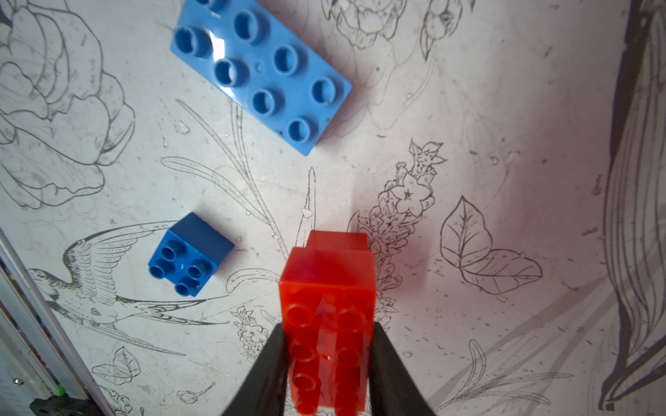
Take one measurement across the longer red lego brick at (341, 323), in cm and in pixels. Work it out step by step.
True span ≈ 3.1 cm
Edges: (282, 323), (374, 323)
Apparent span = 374 − 282 = 92 px
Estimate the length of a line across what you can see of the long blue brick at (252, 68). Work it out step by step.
True span ≈ 3.1 cm
Edges: (230, 97), (285, 27)
Apparent span = √((285 − 230)² + (97 − 27)²) = 89 px
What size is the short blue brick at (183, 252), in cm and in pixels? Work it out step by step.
True span ≈ 3.1 cm
Edges: (163, 237), (212, 274)
Apparent span = √((212 − 163)² + (274 − 237)²) = 61 px
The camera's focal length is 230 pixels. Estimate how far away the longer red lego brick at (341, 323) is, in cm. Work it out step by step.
Depth = focal length × true span ÷ apparent span = 230 × 3.1 ÷ 92 = 7.8 cm
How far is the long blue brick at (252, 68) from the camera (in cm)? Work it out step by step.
Depth = focal length × true span ÷ apparent span = 230 × 3.1 ÷ 89 = 8.0 cm
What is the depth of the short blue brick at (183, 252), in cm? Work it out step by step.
Depth = focal length × true span ÷ apparent span = 230 × 3.1 ÷ 61 = 11.7 cm
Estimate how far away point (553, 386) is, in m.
0.160
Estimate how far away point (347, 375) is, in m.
0.084
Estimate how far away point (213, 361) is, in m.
0.193
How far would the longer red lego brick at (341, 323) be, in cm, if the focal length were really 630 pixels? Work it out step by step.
Depth = focal length × true span ÷ apparent span = 630 × 3.1 ÷ 92 = 21.2 cm
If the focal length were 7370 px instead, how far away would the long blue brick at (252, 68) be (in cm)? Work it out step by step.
Depth = focal length × true span ÷ apparent span = 7370 × 3.1 ÷ 89 = 256.7 cm
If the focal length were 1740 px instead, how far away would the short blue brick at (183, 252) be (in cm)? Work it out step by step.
Depth = focal length × true span ÷ apparent span = 1740 × 3.1 ÷ 61 = 88.4 cm
